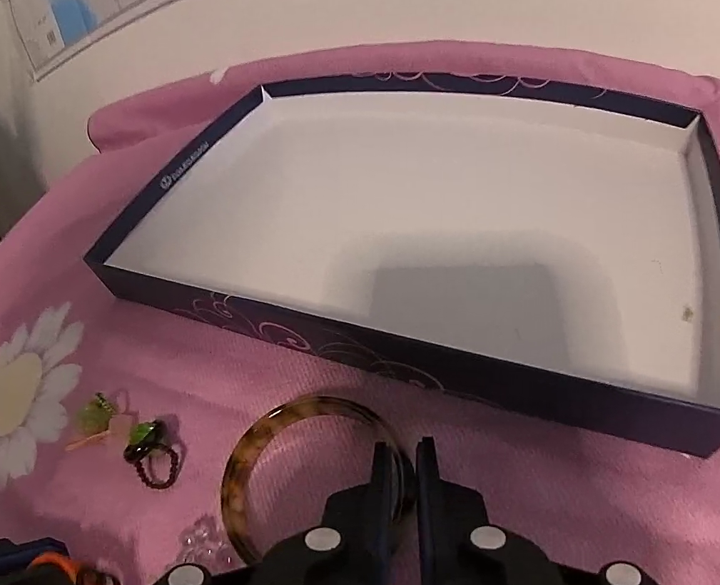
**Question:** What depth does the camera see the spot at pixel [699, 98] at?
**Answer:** Approx. 207 millimetres.

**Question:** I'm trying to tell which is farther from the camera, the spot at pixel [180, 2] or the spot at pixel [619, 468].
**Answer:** The spot at pixel [180, 2].

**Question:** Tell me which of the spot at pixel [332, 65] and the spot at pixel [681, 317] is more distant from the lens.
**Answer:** The spot at pixel [332, 65].

